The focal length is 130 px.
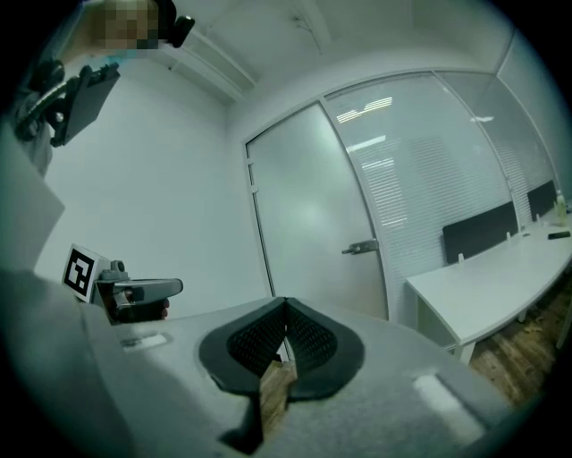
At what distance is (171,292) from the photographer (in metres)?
0.152

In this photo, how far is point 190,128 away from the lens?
1019 millimetres

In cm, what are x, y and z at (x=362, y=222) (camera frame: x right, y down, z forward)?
(47.7, -4.1, 80.1)

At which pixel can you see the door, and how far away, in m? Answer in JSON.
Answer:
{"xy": [308, 215], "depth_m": 0.974}

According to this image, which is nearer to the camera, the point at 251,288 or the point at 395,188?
the point at 395,188

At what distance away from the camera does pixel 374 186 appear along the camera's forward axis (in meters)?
0.762

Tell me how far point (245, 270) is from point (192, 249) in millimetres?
511

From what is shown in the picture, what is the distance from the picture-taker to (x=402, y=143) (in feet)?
2.147

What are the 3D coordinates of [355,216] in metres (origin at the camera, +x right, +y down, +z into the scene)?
(0.438, -0.076, 0.823)

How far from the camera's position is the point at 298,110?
1021 millimetres

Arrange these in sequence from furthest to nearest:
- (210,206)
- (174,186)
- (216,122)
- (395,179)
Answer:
(216,122) → (210,206) → (174,186) → (395,179)

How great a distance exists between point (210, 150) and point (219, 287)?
1353mm

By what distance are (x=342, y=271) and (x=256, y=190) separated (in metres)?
0.983

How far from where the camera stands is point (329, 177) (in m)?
0.905

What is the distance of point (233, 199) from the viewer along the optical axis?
131.9cm

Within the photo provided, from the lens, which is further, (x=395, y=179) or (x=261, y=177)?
(x=261, y=177)

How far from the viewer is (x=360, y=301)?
2.550 feet

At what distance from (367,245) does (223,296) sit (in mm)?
1126
